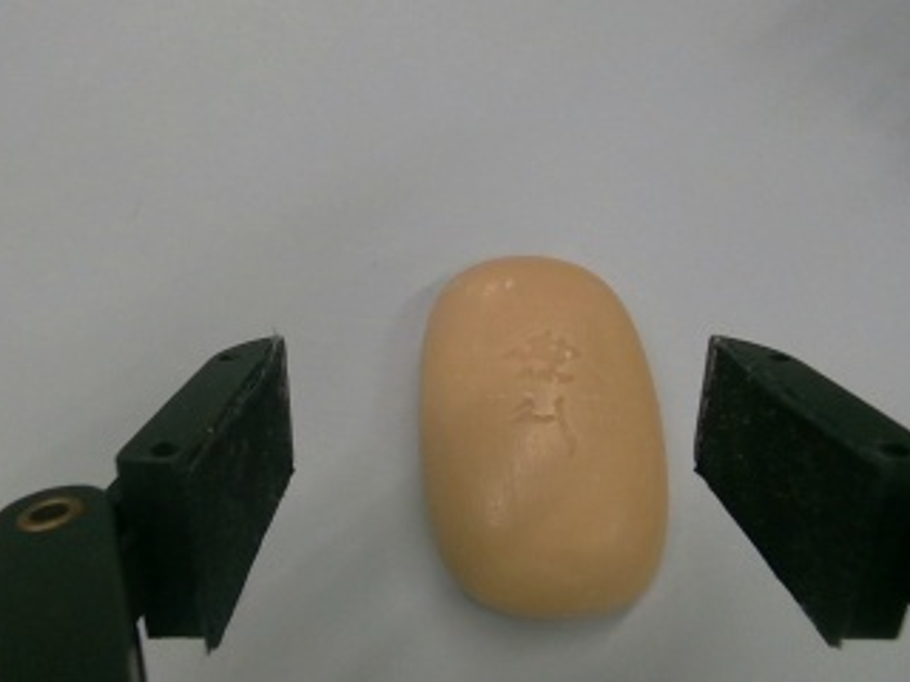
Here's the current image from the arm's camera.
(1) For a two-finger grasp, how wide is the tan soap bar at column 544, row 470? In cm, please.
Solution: 5.6 cm
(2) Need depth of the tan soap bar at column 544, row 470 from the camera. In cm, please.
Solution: 13.5 cm
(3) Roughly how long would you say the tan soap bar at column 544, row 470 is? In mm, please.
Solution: 87 mm
